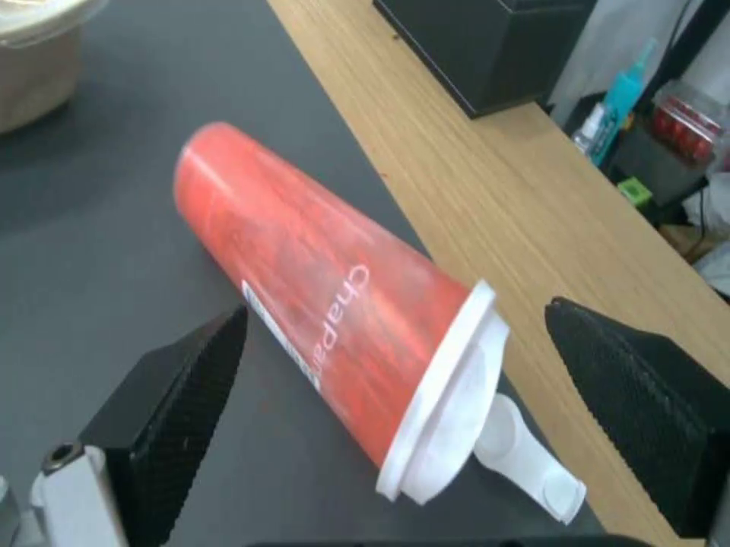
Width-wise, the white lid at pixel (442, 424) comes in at one inch.
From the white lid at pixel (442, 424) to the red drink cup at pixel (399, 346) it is one inch.
